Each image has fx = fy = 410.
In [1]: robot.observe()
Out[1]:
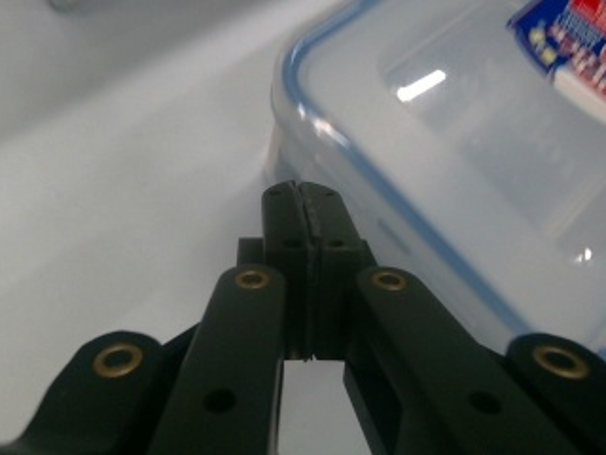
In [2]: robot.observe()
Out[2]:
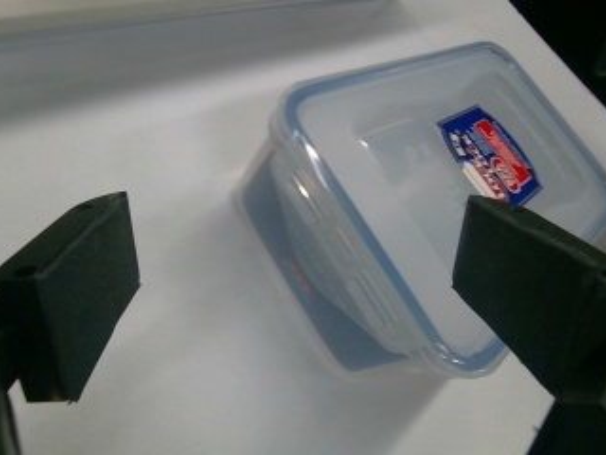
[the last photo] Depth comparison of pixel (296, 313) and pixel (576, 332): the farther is pixel (296, 313).
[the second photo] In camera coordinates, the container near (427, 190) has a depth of 169 millimetres.
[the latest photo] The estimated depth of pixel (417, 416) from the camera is 201 millimetres.
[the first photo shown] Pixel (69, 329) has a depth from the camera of 135 millimetres.
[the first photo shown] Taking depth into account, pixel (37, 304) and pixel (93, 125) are 74 millimetres apart.
